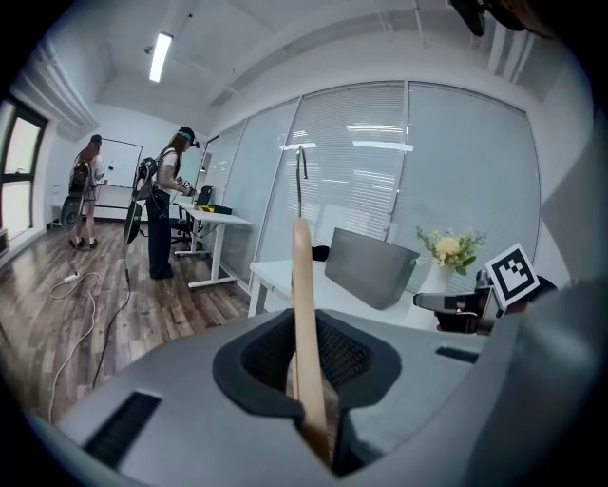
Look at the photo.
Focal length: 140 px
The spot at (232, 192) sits 190cm from the camera.
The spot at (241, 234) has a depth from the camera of 171cm.
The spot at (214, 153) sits 257cm from the camera.
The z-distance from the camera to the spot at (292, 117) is 134cm.
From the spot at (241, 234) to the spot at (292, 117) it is 152cm.
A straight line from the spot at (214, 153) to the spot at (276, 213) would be 264cm long.
